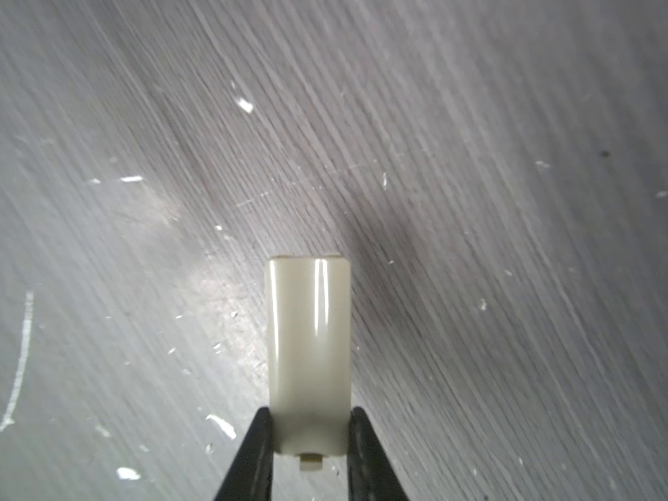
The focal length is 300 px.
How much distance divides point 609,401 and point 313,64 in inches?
6.80

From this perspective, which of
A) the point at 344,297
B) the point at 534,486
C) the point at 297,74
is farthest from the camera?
the point at 534,486

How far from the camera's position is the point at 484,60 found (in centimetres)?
11.2

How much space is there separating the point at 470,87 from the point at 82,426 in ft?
0.743

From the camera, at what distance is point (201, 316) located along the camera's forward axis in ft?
0.425

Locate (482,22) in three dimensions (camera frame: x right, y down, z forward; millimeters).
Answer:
(51, -75, 110)

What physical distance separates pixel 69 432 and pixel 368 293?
0.166 meters

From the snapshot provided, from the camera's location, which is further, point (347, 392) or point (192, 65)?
point (192, 65)

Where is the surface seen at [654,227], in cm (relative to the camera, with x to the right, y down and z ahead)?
(11.7, -0.8, 12.0)

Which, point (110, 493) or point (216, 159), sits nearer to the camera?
point (216, 159)

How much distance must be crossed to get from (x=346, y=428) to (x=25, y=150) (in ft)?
0.552

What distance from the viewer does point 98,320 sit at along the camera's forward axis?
13.1 cm

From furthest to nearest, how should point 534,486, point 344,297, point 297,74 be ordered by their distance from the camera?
point 534,486 > point 297,74 > point 344,297

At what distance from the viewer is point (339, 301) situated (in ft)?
0.266

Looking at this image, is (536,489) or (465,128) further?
(536,489)

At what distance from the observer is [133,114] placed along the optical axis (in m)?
0.117

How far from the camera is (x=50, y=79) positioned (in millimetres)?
115

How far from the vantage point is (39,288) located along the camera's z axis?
0.130 meters

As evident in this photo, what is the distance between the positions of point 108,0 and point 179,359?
0.142 m

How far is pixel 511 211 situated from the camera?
120 millimetres

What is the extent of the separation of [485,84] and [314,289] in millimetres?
95

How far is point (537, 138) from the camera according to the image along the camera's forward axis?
0.380 ft

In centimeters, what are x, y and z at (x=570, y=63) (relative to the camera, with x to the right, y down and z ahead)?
(8.1, -6.1, 11.2)
